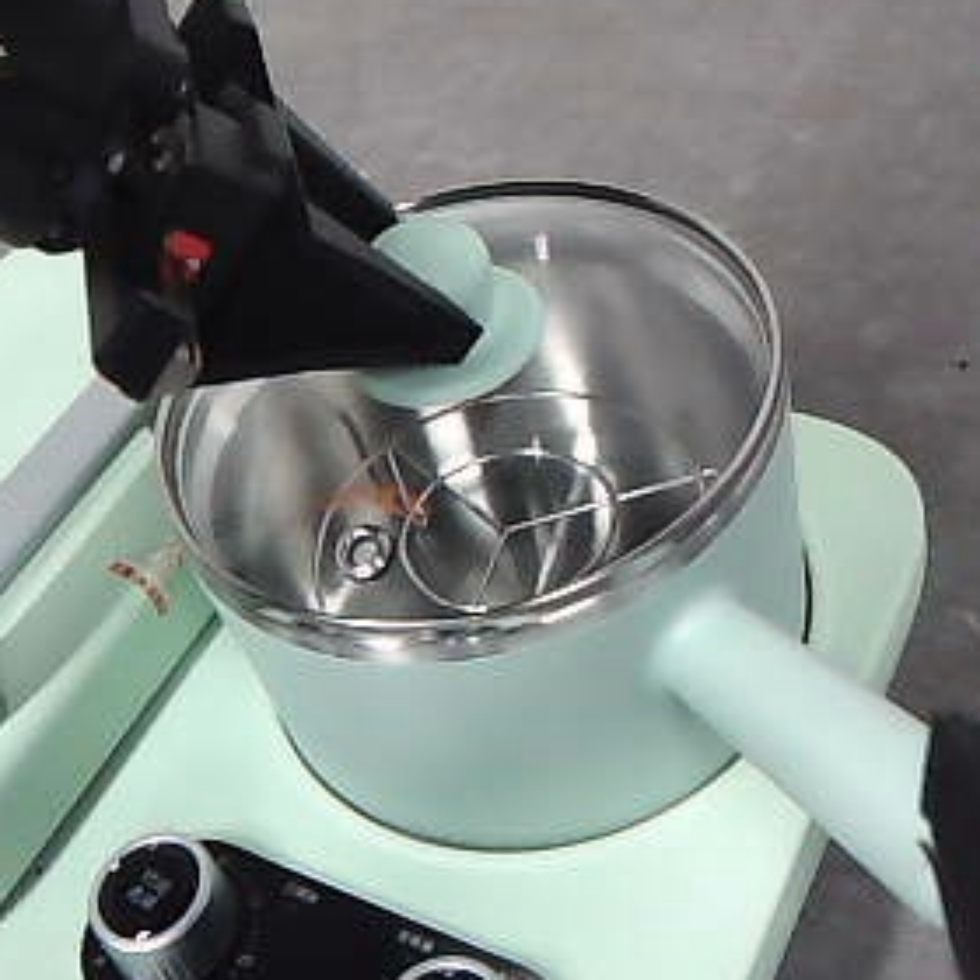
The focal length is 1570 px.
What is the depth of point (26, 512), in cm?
42.4
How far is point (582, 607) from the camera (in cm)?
33.5
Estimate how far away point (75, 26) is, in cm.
30.6
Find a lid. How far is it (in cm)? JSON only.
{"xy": [379, 530], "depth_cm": 40.0}
